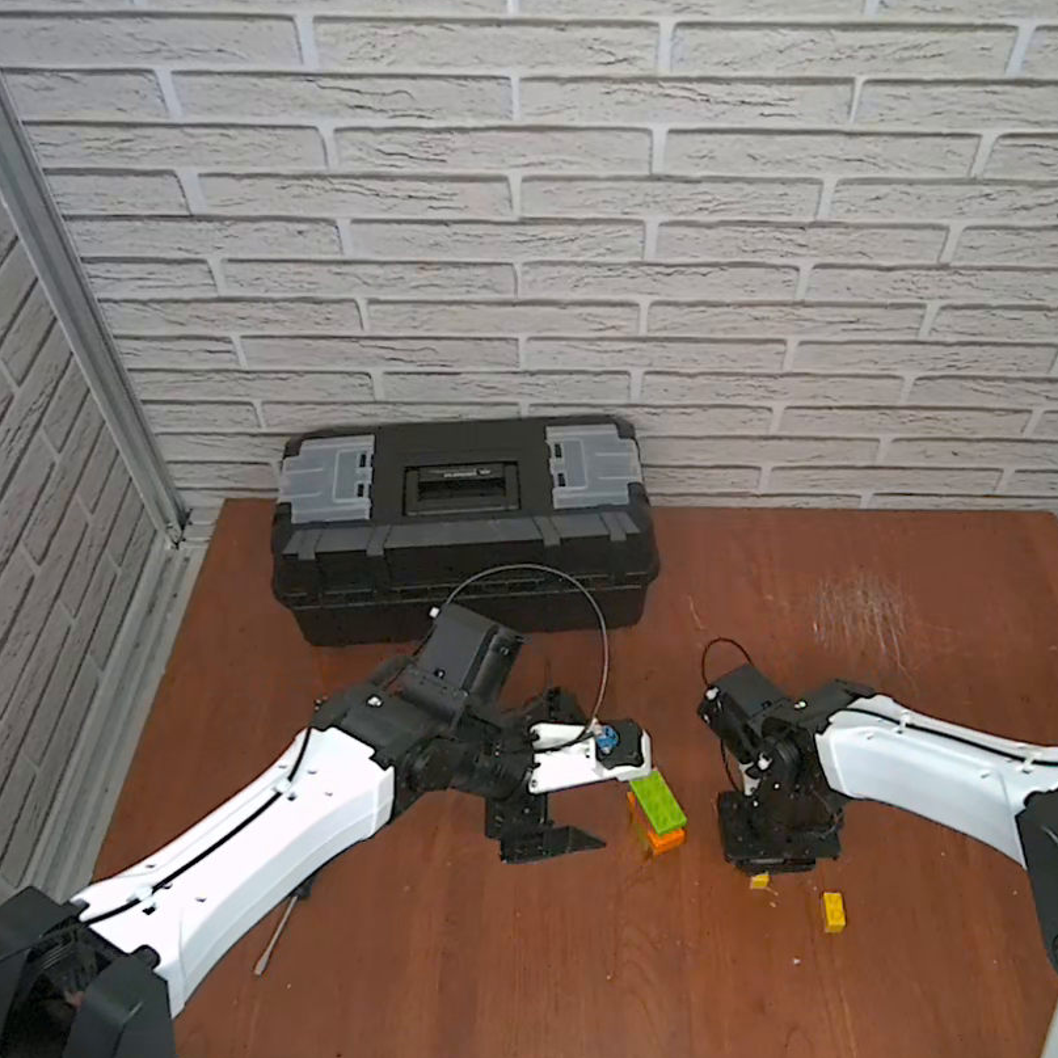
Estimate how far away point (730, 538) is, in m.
1.223
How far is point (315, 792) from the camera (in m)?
0.539
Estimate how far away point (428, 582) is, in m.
1.015
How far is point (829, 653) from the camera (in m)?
1.104
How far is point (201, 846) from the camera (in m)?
0.490
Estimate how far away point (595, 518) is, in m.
0.988
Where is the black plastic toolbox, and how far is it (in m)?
(504, 523), 0.983 m
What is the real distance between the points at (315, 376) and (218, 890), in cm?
76.7
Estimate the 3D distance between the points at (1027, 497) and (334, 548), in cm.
88.1
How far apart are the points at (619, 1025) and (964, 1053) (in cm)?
30.1
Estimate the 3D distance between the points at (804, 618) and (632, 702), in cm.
24.5
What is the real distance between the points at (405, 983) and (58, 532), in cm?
59.6
